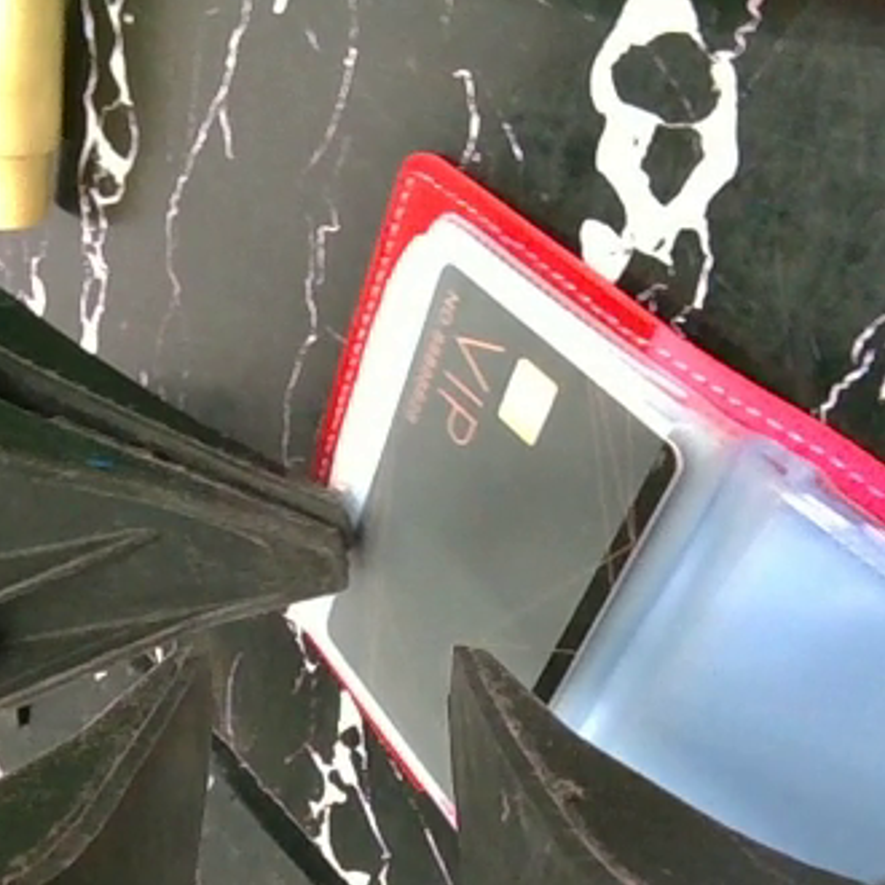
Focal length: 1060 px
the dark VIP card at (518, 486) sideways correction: Right by 2.9cm.
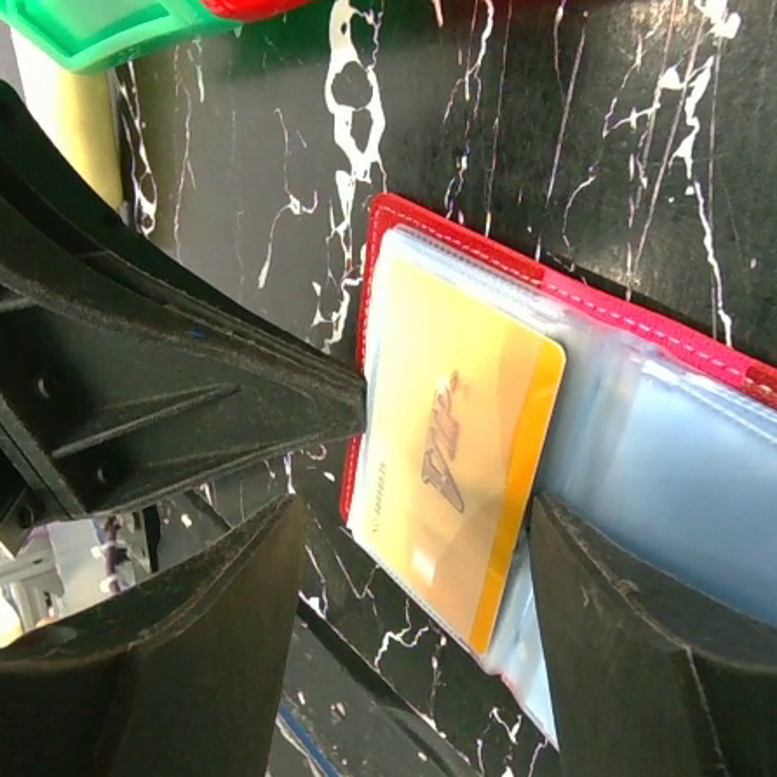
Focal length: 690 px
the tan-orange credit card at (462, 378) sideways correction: Right by 1.0cm.
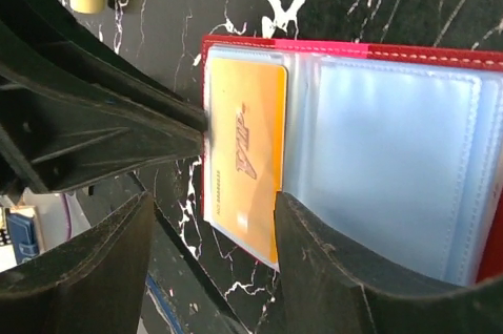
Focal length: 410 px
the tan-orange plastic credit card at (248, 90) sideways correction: Right by 1.5cm.
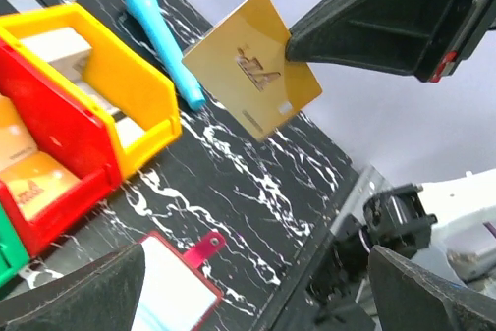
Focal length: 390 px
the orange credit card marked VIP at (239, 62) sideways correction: Left by 1.0cm.
